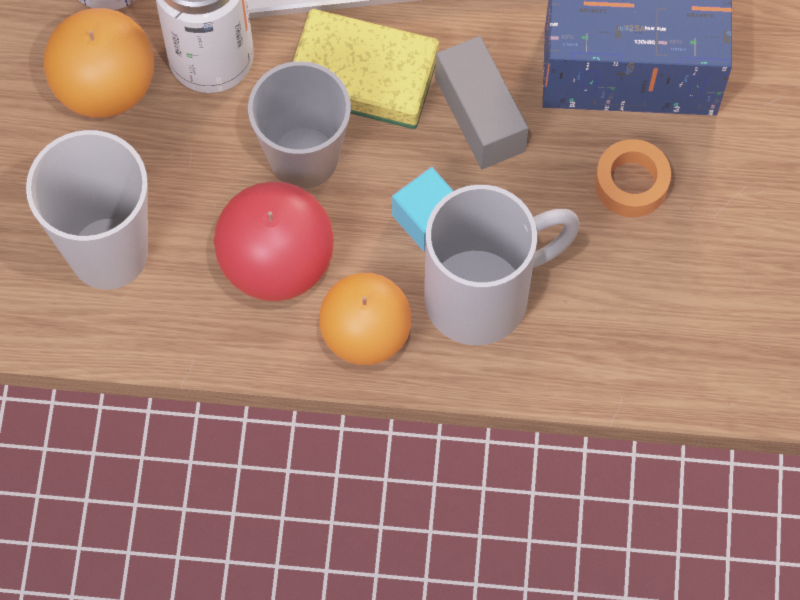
the box at (637, 55) distance to camera: 1.46 m
point (84, 119) depth estimate: 1.52 m
depth of the block at (419, 204): 1.46 m
point (161, 0) observed depth: 1.43 m
point (86, 520)/point (136, 170) closer to camera: Point (136, 170)
estimated depth of point (321, 198): 1.50 m
